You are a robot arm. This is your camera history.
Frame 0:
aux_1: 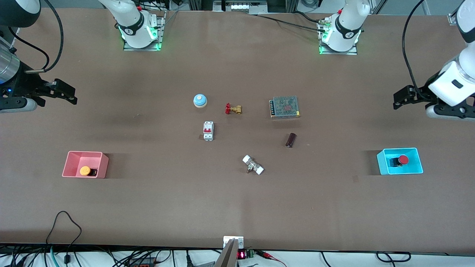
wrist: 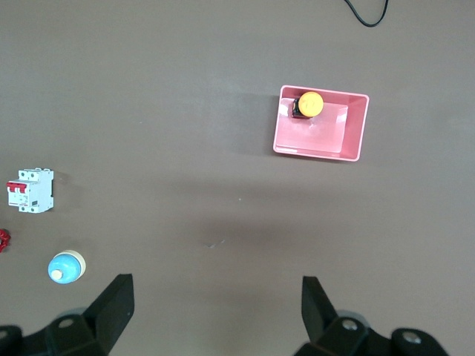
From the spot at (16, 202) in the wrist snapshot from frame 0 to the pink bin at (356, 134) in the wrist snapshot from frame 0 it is 60.8 cm.
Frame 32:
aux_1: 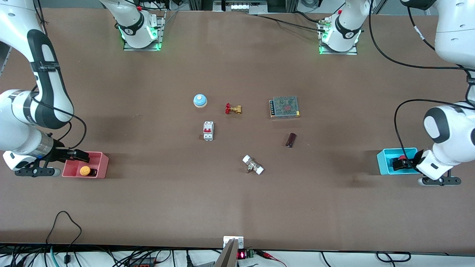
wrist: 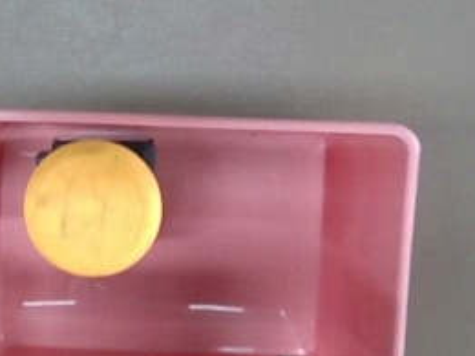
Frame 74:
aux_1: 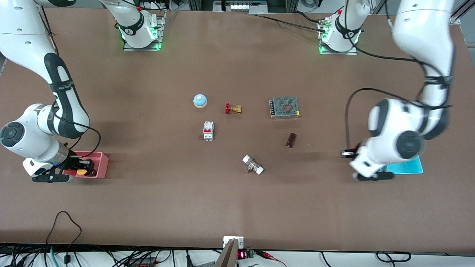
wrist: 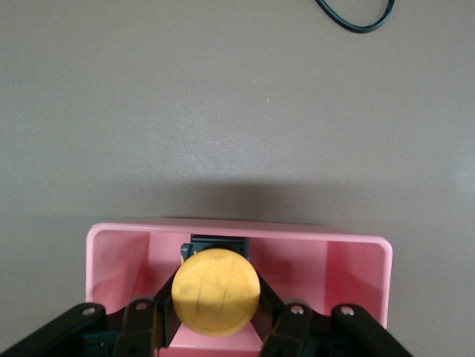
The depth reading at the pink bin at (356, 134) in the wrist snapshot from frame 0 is 48.8 cm.
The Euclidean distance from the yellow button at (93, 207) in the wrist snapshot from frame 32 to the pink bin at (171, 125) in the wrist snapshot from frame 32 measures 3.4 cm.
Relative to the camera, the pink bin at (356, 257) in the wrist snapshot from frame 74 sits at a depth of 16.2 cm.
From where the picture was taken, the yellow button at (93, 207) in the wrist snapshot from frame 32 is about 19.3 cm away.
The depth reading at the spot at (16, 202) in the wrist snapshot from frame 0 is 50.5 cm.
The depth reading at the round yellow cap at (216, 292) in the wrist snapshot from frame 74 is 12.1 cm.
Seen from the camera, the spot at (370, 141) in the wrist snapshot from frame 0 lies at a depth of 53.8 cm.
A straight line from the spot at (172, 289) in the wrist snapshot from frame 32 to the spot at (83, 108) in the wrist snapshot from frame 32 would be 7.9 cm long.
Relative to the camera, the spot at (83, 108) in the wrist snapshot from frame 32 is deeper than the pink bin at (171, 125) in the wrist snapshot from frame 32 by 6.1 cm.
